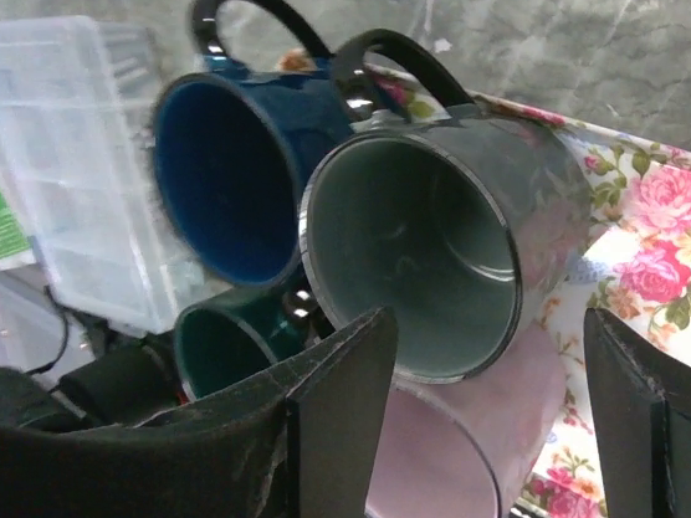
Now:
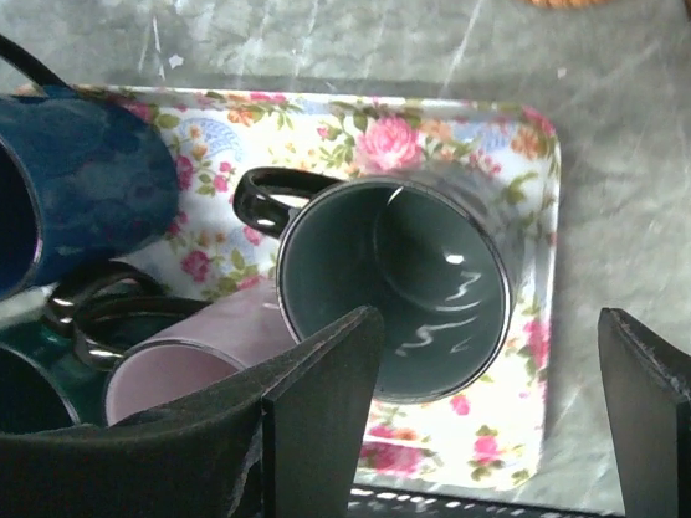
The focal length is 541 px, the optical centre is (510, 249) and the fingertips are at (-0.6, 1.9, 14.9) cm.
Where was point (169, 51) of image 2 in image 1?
[438, 33]
